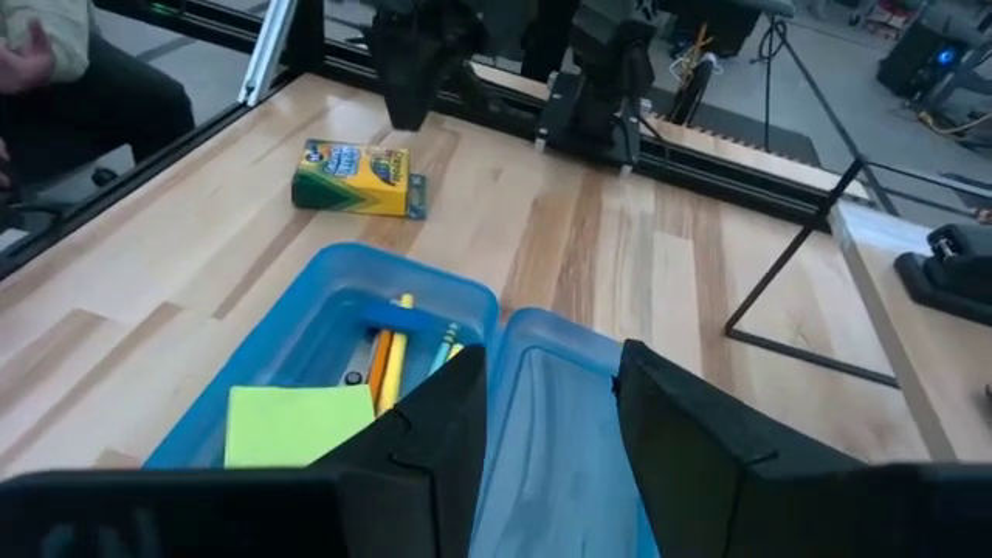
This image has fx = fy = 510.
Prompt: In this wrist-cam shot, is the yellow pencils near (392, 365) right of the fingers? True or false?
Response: false

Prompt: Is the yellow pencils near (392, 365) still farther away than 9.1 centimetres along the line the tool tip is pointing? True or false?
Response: true

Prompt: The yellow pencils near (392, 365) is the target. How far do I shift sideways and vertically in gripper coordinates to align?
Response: 8.3 centimetres to the left, 11.3 centimetres down

